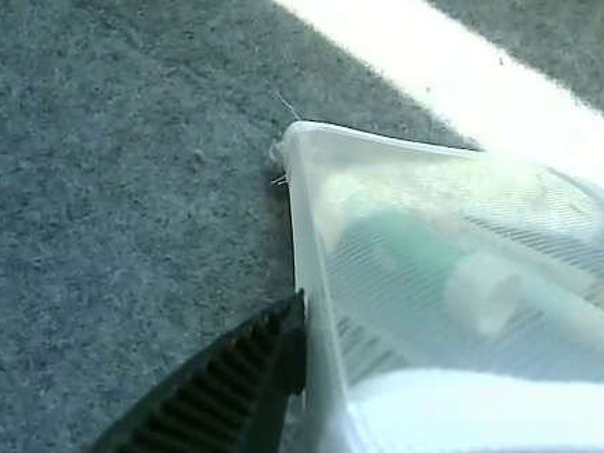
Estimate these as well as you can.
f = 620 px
the point at <51, 283> depth (from camera): 27.2 cm.
the point at <47, 93> observed depth: 29.3 cm.
measured depth of the point at <133, 265>: 27.4 cm.
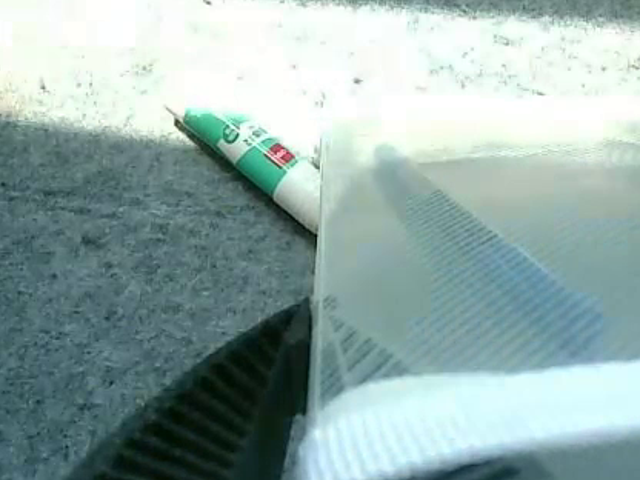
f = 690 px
the point at <270, 157> depth (from camera): 25.9 cm.
the green-and-white marker at <248, 146> observed depth: 26.0 cm.
measured depth of the point at <530, 94>: 27.5 cm.
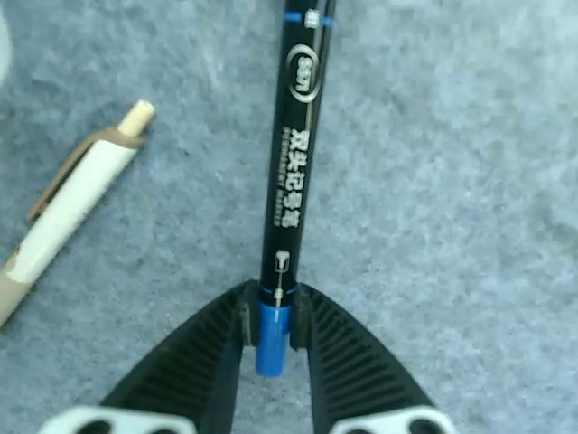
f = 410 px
the point at <299, 57> depth (from camera): 9.6 cm.
the point at <545, 327> observed depth: 14.9 cm.
measured depth of the black marker at <293, 173>: 10.7 cm.
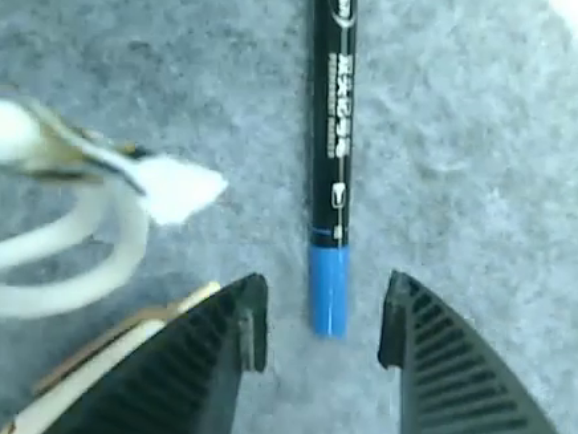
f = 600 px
the white loop strap at <43, 247> depth (from camera): 15.7 cm.
the point at <237, 199> observed depth: 15.7 cm.
measured depth of the blue marker at <336, 128>: 14.9 cm.
